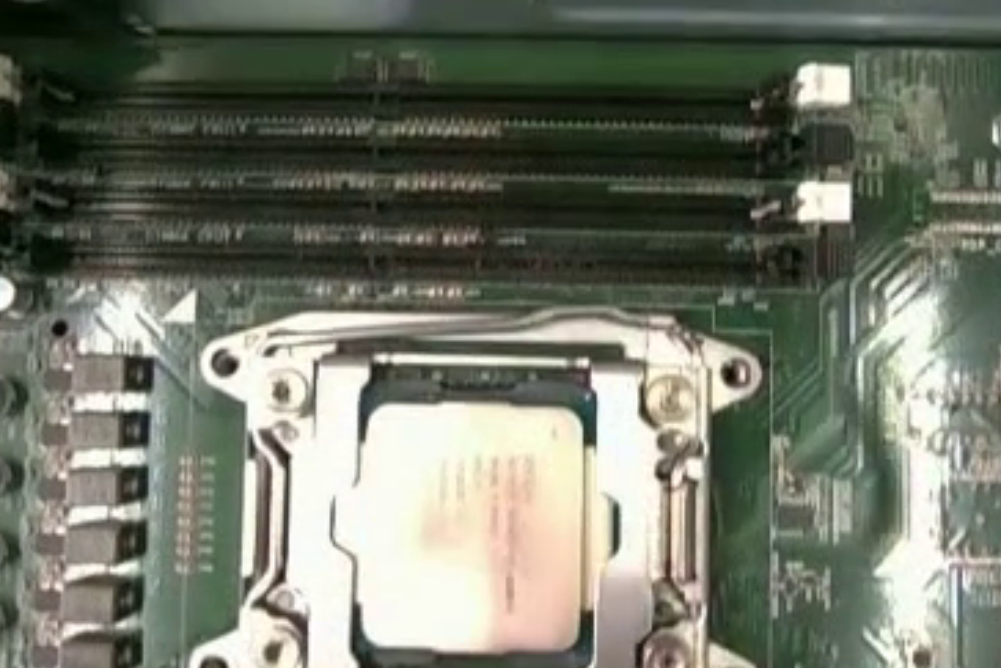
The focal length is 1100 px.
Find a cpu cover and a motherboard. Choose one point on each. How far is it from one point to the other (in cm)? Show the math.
Cpu cover: at (466, 347), depth: about 19.9 cm
Motherboard: at (952, 479), depth: about 19.9 cm
Gap across the image: about 9.2 cm
Depth gap = 19.9 - 19.9 = 0.0 cm
Distance = sqrt(gap across the image^2 + depth gap^2) = sqrt(9.2^2 + 0.0^2) = 9.2 cm
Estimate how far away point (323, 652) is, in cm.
19.2
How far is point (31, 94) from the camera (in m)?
0.196
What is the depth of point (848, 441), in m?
0.200
